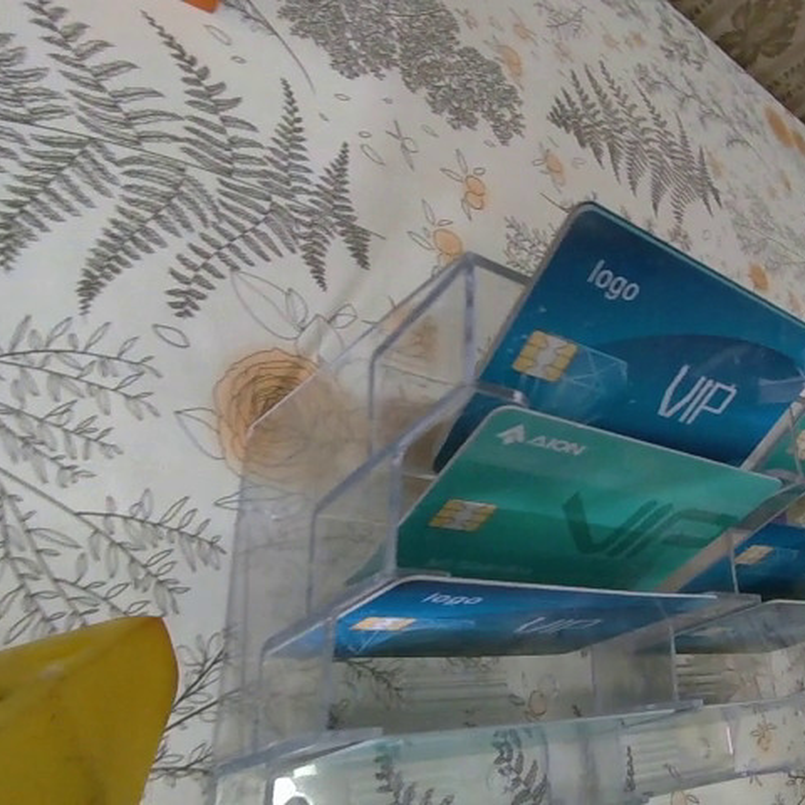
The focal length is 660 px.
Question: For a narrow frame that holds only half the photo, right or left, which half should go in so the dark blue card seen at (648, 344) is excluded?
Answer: left

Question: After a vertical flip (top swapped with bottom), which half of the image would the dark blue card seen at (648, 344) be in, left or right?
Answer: right

